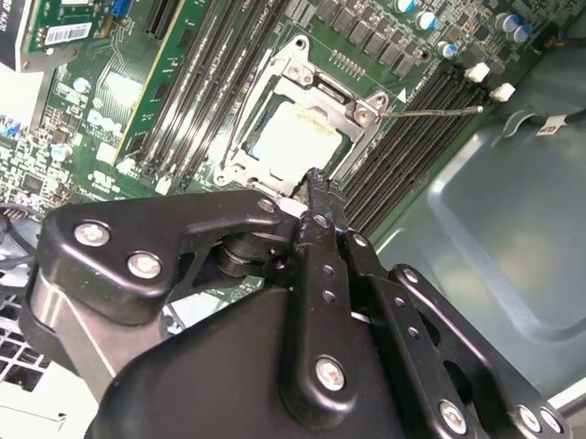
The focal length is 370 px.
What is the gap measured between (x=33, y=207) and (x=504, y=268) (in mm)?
285

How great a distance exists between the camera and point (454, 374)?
9.7cm

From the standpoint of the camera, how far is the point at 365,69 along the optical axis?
0.202 m

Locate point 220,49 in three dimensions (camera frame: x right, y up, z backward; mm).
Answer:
(-38, 90, -193)

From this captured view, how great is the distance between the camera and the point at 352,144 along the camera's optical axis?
220mm

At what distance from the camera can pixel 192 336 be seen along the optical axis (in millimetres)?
65

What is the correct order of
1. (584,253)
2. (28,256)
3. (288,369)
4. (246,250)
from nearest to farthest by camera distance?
(288,369), (246,250), (584,253), (28,256)

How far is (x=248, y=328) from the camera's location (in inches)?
2.84

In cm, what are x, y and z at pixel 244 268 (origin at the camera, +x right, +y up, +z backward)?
(-1.4, -1.5, -10.8)

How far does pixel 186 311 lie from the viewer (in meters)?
0.315

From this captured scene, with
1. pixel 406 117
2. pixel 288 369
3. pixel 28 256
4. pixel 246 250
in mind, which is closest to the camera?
pixel 288 369

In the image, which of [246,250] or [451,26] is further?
[451,26]

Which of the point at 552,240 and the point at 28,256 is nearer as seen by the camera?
the point at 552,240

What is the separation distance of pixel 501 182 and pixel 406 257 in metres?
0.070

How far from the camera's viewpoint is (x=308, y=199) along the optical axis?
0.149 m

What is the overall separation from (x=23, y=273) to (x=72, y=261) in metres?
0.280

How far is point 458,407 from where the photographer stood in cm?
6.8

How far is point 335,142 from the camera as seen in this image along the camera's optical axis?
0.710 ft

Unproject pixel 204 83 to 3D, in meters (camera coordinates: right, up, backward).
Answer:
(-0.048, 0.075, -0.201)

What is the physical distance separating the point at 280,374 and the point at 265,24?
179 millimetres

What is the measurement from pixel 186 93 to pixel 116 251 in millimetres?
156

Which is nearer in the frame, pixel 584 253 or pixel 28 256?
pixel 584 253
